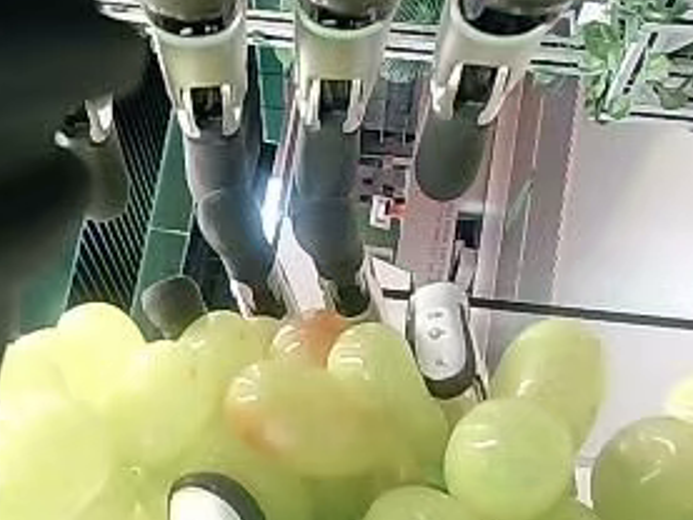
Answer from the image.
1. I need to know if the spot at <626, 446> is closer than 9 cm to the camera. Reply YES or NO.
NO
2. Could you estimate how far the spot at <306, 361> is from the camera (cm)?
Approx. 15.7 cm
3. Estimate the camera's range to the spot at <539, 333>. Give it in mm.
Approx. 166 mm
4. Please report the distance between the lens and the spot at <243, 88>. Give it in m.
Approx. 0.160 m
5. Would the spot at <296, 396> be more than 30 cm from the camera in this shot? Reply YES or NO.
NO
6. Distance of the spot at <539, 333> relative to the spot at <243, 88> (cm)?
Approx. 7.6 cm
